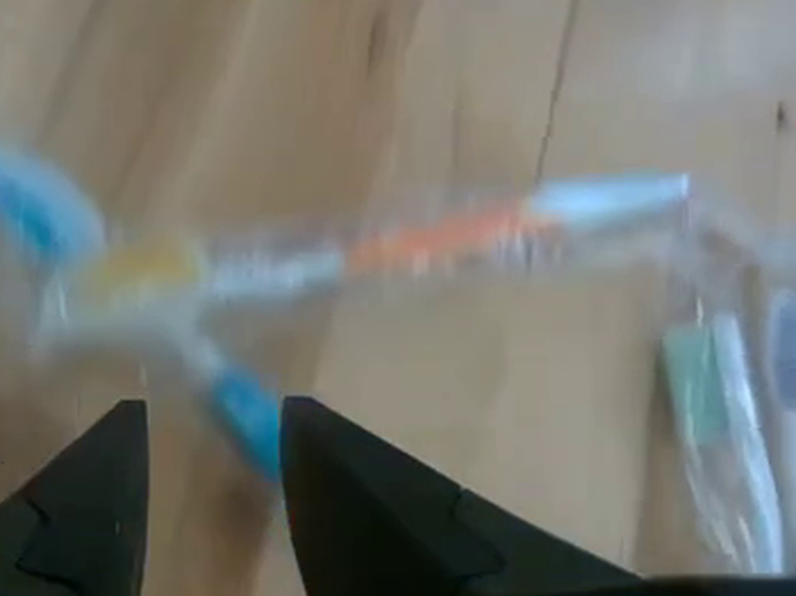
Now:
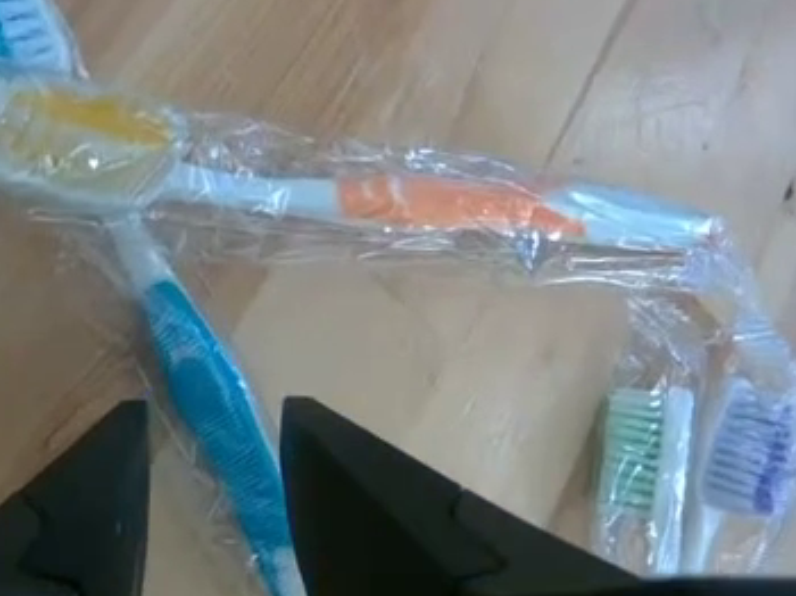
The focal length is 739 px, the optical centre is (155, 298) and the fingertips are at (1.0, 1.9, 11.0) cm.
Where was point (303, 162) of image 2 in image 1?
[310, 242]
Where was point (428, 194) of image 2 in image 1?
[418, 236]
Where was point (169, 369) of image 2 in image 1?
[246, 436]
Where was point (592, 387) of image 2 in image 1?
[645, 334]
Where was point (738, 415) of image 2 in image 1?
[787, 321]
